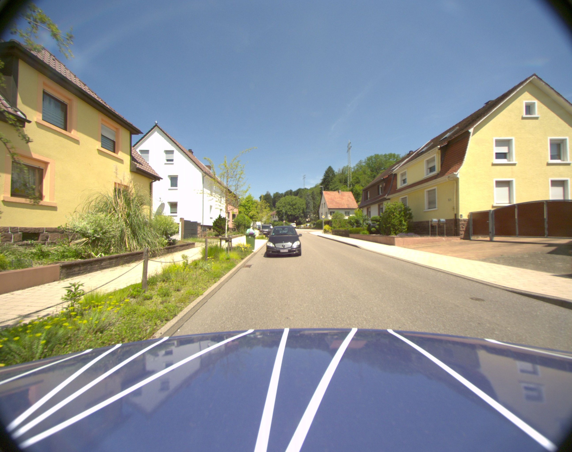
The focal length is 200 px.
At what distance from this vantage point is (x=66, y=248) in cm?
653

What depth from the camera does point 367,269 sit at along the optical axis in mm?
7423

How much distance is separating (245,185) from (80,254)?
6.22m

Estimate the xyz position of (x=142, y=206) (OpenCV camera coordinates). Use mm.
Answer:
(-6291, -924, 8725)

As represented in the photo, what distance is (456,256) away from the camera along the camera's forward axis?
899 cm

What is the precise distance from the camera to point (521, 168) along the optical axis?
12518mm

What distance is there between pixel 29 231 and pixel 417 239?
700 inches

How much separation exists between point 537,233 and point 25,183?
2062 cm

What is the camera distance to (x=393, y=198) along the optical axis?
20.4 m

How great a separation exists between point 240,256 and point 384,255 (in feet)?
24.3

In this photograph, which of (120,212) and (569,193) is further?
(569,193)

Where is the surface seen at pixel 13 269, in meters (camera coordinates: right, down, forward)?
(-6.82, 1.03, 5.02)

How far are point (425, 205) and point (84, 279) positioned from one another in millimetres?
19719

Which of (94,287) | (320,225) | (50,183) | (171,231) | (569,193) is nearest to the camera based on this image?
(94,287)

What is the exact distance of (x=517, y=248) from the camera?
898 centimetres

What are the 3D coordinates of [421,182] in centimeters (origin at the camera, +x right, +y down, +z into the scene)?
(1064, -359, 1591)

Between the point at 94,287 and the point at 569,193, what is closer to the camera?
the point at 94,287

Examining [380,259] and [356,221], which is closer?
[380,259]

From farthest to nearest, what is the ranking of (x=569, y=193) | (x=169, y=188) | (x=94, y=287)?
(x=169, y=188)
(x=569, y=193)
(x=94, y=287)

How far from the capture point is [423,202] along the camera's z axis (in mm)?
15958

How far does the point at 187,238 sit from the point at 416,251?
1765cm

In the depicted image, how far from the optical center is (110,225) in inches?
280

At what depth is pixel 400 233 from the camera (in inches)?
619
